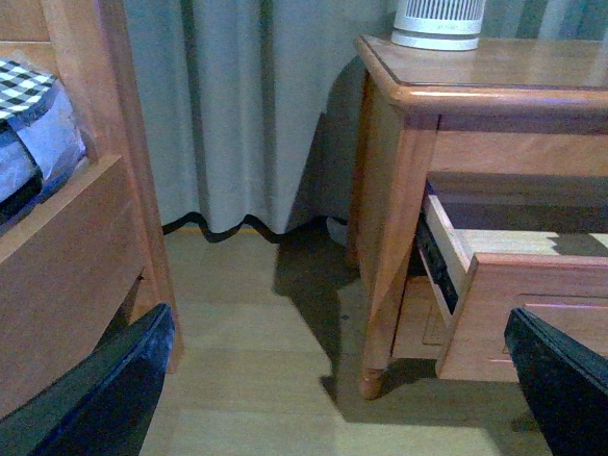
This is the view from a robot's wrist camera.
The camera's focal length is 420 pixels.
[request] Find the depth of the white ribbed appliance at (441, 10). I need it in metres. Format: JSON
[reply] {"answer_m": 0.573}
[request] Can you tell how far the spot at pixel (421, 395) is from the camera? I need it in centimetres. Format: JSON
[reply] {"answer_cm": 66.0}
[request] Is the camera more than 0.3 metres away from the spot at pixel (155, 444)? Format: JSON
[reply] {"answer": true}
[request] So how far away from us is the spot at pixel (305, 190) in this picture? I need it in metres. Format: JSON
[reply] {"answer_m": 0.981}
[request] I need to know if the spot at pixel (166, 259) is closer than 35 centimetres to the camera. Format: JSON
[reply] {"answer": false}
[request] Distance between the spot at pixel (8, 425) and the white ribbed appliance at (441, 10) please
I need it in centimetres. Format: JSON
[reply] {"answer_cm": 65.2}
